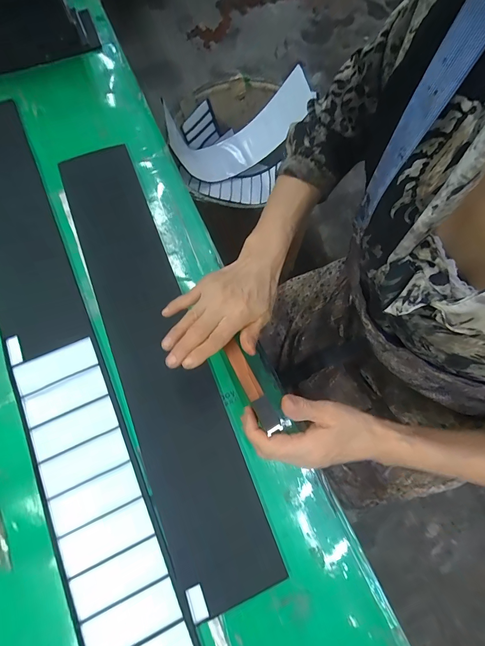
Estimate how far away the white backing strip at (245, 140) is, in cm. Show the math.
Opposite edges: (168, 135), (315, 94)
True size ~ 39.4 cm
Size in pixels = sqrt((315 - 168)**2 + (135 - 94)**2) = 153 px
Focal length ~ 310 px
Distance from the camera = focal length * true size / size in pixels = 310 * 39.4 / 153 = 79.8 cm
